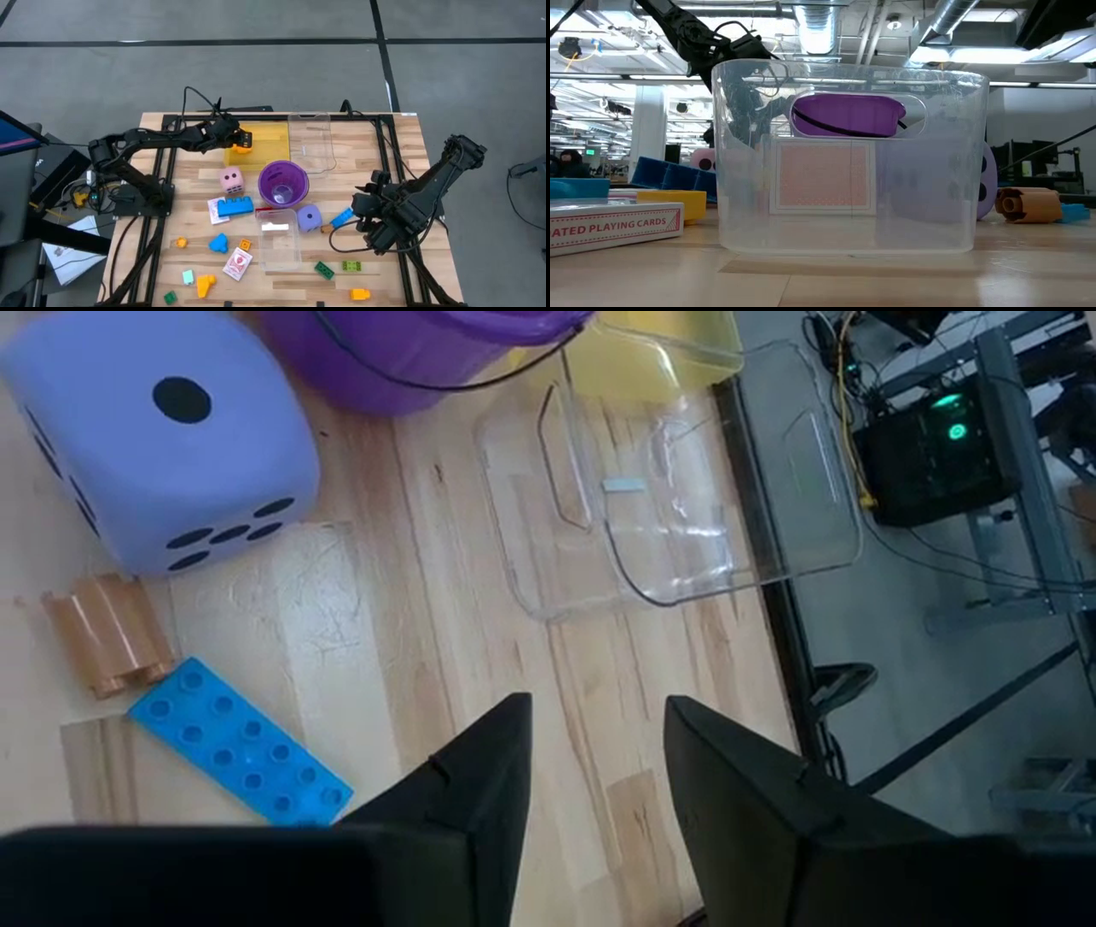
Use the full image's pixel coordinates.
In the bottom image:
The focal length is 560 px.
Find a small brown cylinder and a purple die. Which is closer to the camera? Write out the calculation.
Small brown cylinder: at (105, 633), depth ≈ 21.2 cm
Purple die: at (163, 429), depth ≈ 18.7 cm
Compare the depths: 18.7 < 21.2
Closer: purple die
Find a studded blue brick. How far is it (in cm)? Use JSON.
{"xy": [239, 737], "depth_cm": 24.5}
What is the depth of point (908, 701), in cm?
246.7
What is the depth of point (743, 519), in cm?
51.3
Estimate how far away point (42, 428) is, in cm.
18.2
